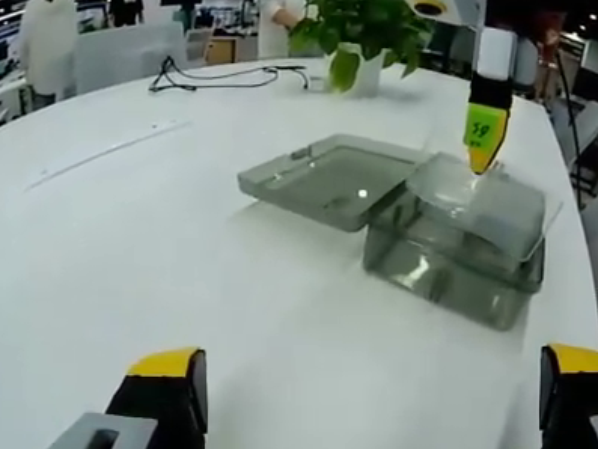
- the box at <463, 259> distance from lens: 0.16 meters
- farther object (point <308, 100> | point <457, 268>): point <308, 100>
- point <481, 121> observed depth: 0.17 meters
